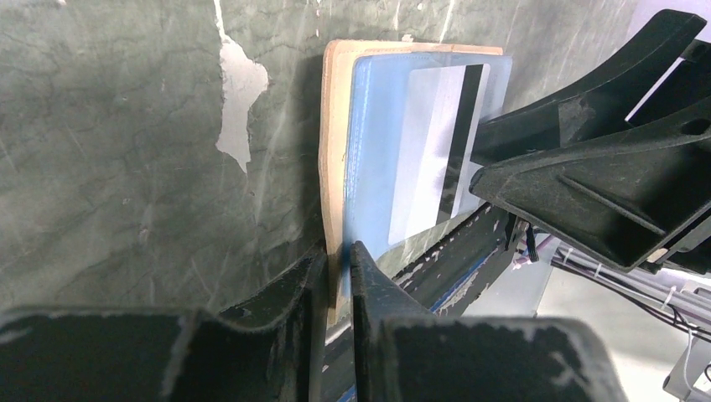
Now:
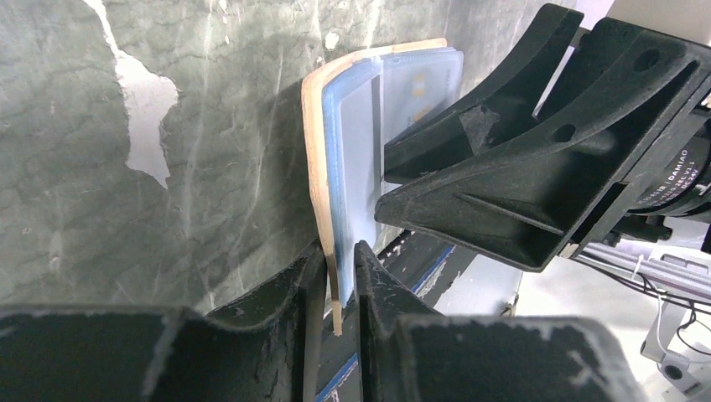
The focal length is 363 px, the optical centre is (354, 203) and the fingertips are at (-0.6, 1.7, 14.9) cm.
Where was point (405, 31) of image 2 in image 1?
[472, 37]
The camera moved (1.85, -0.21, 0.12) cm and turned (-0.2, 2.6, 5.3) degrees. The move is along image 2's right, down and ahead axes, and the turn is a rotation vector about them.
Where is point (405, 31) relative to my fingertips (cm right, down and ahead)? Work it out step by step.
In image 1: (472, 37)
Lens distortion: small
Corrected for the turn = (472, 37) rotated by (0.2, -2.6, -5.3) degrees = (439, 28)
Parallax in x = 439 − 405 = 34 px
Pixels from centre = 439 − 354 = 85 px
Depth = (focal length × move right − pixels from centre × move ahead) ÷ parallax = (363 × 1.85 − 85 × 0.12) ÷ 34 = (671.55 − 10.2) ÷ 34 = 661.35 ÷ 34 = 19.5 cm
Right of the camera = (x − centre x) × depth ÷ focal length = (405 − 354) × 19.5 ÷ 363 = 2.7 cm
Down from the camera = (y − centre y) × depth ÷ focal length = (31 − 203) × 19.5 ÷ 363 = -9.2 cm
Offset = (right, down, depth) − fingertips = (2.7, -9.2, 19.5) − (-0.6, 1.7, 14.9) = (3.3, -10.9, 4.6) cm
Would closing now pinch that exact spot? no
